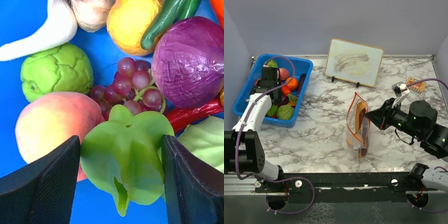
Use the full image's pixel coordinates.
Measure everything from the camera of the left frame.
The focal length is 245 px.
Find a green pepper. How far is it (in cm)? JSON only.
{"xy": [129, 166], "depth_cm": 13.1}
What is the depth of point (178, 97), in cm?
19.8
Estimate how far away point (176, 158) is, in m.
0.104
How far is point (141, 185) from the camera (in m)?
0.138
